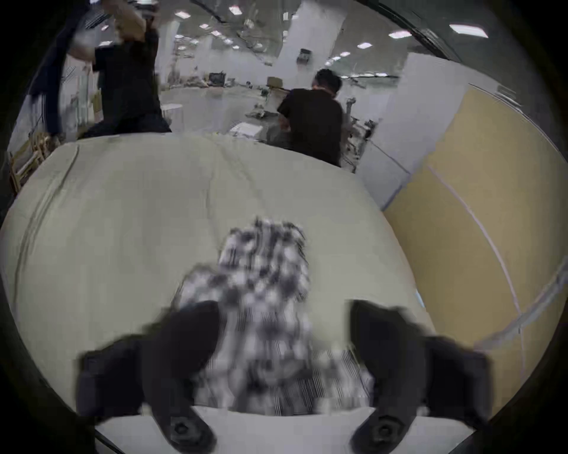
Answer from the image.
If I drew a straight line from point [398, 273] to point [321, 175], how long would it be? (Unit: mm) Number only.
457
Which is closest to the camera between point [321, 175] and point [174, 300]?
point [174, 300]
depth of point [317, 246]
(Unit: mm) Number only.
378
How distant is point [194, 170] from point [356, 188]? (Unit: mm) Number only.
645
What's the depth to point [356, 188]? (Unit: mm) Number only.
694
